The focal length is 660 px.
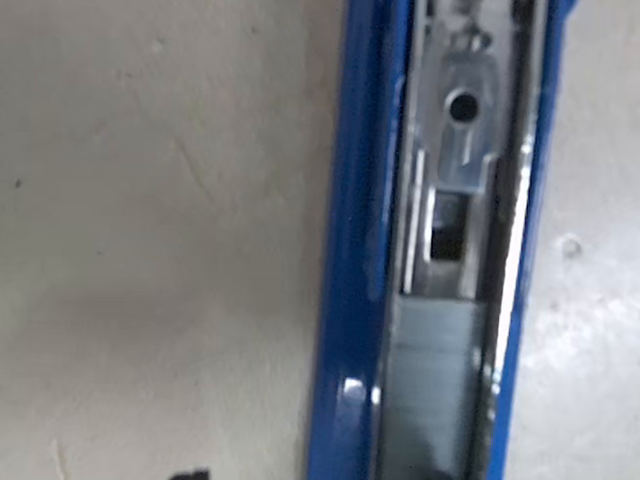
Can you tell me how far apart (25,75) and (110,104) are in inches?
0.61

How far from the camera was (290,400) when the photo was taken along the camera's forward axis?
12.9cm

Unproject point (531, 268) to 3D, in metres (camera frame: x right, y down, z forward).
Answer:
(0.036, 0.004, 0.116)

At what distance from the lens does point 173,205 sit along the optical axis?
118mm

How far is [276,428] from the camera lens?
132 mm

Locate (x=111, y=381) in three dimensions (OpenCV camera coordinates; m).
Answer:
(-0.041, 0.025, 0.131)

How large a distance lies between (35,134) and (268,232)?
44 mm

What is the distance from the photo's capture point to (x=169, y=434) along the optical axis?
134 mm

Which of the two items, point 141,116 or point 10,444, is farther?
point 10,444

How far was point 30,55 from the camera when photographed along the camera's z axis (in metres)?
0.110

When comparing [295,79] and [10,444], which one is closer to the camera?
[295,79]

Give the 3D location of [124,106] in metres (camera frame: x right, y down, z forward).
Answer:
(-0.034, -0.022, 0.112)

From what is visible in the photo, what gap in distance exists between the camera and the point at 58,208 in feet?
0.393

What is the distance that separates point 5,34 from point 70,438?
0.075m

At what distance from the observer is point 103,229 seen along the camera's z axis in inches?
4.74

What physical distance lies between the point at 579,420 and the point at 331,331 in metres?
0.048

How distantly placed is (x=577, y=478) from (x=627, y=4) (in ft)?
0.265

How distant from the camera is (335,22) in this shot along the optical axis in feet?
0.343

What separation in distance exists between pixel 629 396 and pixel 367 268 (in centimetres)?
5.3

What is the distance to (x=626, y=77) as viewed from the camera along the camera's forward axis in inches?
4.11
